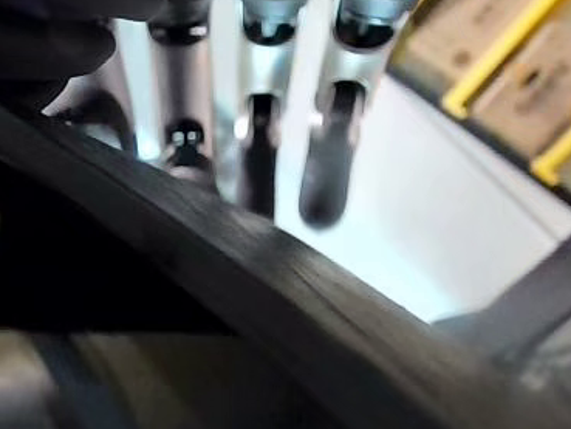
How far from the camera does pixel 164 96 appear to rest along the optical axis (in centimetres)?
10.6

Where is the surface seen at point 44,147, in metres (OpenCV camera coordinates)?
(-0.023, -0.006, 0.042)

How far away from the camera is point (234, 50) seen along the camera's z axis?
10.4cm

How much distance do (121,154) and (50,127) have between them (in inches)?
0.52

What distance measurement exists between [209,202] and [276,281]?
0.028 m

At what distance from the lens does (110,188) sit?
42 millimetres

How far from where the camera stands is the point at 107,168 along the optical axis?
1.78 inches

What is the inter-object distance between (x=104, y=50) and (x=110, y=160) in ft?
0.054

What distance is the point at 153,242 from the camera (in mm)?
41

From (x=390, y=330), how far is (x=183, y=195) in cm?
2.8

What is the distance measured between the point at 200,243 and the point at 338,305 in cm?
1.5

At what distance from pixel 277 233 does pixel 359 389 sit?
0.159 feet

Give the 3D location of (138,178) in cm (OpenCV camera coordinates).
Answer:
(-1.6, -0.4, 5.0)

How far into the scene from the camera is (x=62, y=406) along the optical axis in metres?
0.098

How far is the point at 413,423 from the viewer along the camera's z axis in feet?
0.122

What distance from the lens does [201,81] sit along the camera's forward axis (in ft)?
0.350

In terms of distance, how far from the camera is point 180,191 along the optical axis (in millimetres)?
61

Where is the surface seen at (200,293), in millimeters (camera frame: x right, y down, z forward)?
(-7, 7, 40)
